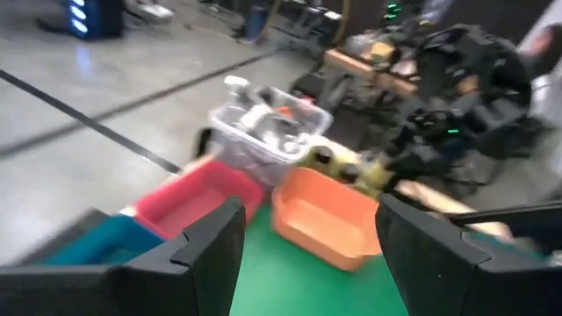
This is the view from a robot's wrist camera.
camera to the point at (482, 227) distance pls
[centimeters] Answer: 69.3cm
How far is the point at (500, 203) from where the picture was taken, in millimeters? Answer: 2555mm
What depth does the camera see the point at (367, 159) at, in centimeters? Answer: 79.9cm
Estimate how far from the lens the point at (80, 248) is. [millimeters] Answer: 360mm
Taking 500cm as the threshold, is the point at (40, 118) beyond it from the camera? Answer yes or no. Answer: no
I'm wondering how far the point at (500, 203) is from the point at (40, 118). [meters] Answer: 3.748m
